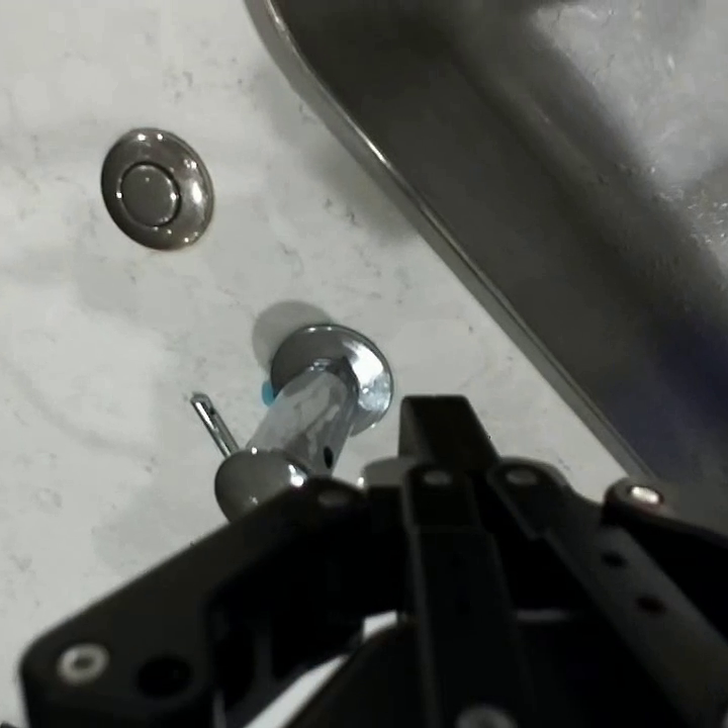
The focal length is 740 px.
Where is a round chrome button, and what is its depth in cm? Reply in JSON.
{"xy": [157, 190], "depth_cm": 28.5}
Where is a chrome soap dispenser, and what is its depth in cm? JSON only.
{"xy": [307, 420], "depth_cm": 25.0}
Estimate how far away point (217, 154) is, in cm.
27.2
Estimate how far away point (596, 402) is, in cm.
29.0
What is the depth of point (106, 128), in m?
0.280
